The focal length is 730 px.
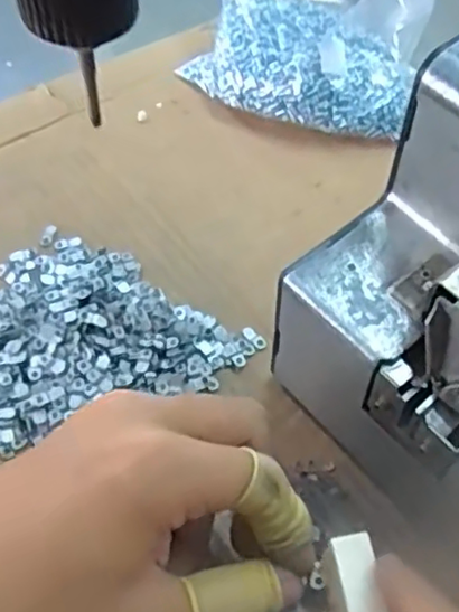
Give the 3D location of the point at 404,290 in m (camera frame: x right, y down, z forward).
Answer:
(0.061, -0.006, 0.248)

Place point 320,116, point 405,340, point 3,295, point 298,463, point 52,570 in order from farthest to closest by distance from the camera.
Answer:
point 320,116, point 3,295, point 298,463, point 405,340, point 52,570

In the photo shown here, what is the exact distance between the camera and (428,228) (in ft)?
0.850

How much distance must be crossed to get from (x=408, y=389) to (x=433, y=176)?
0.074 meters

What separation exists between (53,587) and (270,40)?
298 mm

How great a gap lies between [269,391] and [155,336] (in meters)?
0.055

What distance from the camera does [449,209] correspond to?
24.7cm

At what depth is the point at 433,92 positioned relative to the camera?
220 millimetres

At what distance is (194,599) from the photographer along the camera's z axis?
222 mm

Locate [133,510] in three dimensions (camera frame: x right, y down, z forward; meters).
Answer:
(-0.026, 0.056, 0.207)

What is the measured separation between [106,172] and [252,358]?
133 mm

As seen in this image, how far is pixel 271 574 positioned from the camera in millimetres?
235

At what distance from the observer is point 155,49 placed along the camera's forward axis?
434 mm

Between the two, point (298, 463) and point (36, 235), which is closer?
point (298, 463)

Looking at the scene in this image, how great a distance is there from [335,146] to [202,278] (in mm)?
110

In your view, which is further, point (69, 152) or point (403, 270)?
point (69, 152)

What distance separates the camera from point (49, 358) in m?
0.312

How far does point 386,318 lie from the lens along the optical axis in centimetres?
24.2

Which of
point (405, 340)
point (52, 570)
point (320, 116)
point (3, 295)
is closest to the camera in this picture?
point (52, 570)

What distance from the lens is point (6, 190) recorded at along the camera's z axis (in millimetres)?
376

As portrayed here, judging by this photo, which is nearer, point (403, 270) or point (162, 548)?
point (162, 548)

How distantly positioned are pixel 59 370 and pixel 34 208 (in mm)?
98

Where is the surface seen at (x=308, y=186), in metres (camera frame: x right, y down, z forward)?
(0.042, -0.063, 0.376)
